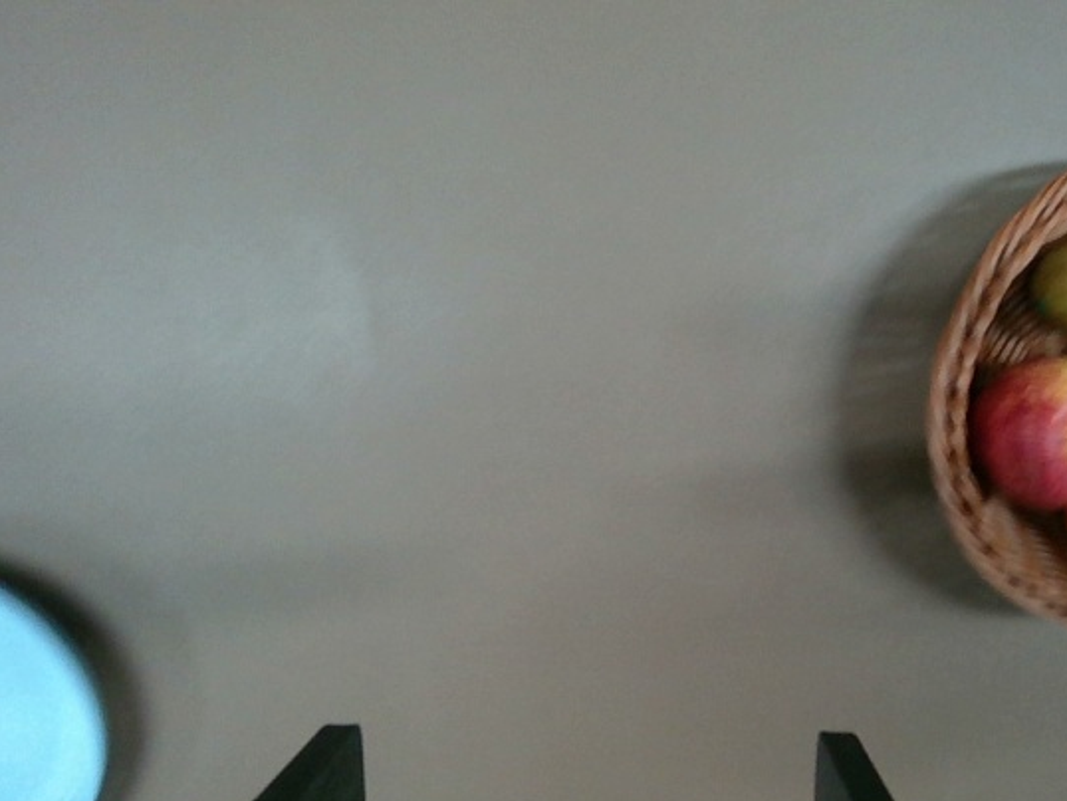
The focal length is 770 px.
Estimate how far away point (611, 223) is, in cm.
39.1
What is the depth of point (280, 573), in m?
0.421
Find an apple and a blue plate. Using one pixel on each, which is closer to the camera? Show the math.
Apple: at (1054, 421), depth ~ 34.4 cm
Blue plate: at (52, 732), depth ~ 42.2 cm
Comparison: 34.4 < 42.2
Closer: apple
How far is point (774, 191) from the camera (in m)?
0.392
